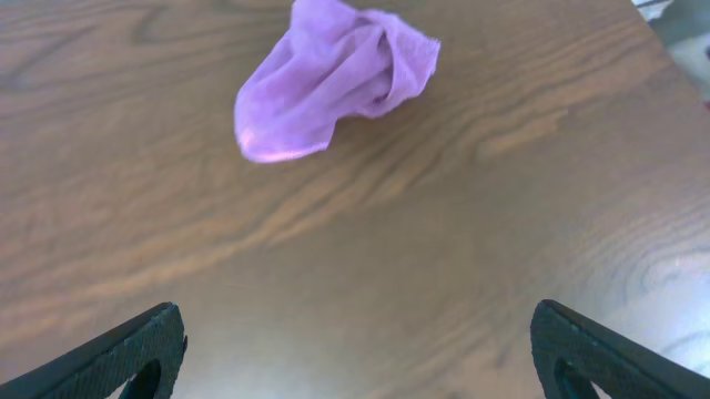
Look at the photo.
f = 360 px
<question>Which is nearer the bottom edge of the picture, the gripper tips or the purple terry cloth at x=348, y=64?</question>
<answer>The gripper tips.</answer>
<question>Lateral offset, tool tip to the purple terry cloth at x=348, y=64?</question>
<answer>0.5 cm left.</answer>
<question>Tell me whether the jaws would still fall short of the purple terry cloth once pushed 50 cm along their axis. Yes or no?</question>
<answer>No.</answer>
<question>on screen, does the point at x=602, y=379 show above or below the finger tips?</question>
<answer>Below.</answer>
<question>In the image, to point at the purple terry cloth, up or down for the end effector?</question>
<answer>Up.</answer>
